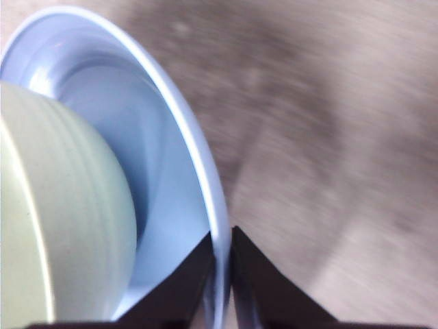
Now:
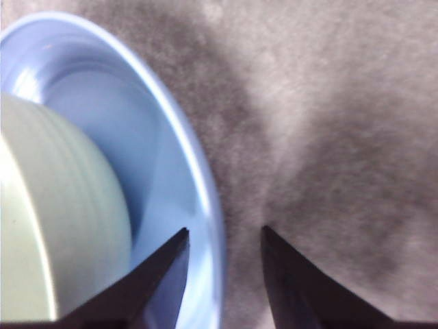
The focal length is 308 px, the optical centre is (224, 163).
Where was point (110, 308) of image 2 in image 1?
on the gripper
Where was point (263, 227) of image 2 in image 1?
on the gripper
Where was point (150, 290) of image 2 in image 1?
on the gripper
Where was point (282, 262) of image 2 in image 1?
on the gripper
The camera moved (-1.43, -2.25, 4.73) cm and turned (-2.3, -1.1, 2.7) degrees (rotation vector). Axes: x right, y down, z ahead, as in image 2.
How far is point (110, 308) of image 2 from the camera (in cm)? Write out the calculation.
Match in image 1: it moves with the camera, so can't triangulate
Depth ≈ 7.1 cm
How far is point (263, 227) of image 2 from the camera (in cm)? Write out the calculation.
Match in image 1: it moves with the camera, so can't triangulate
Depth ≈ 11.9 cm
